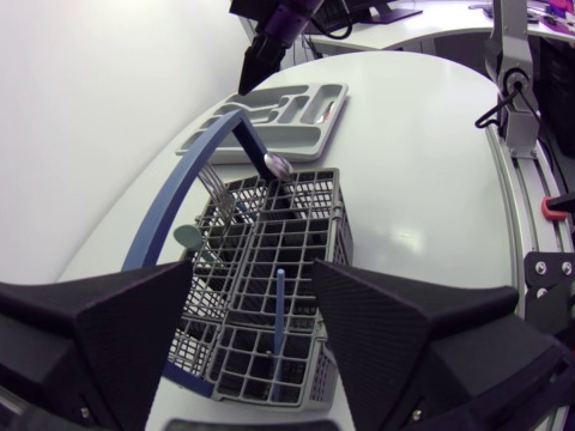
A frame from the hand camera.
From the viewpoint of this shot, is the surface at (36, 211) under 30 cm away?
no
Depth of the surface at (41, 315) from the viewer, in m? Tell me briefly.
Measured from the camera, the surface at (41, 315) is 0.033 m away.
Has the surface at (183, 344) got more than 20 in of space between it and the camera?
no
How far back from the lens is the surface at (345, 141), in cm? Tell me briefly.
The surface at (345, 141) appears at a camera distance of 49.2 cm.
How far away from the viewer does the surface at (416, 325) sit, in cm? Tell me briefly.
Seen from the camera, the surface at (416, 325) lies at a depth of 4.8 cm.
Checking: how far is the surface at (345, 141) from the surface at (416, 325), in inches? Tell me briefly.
Measured point to point, the surface at (345, 141) and the surface at (416, 325) are 18.9 in apart.
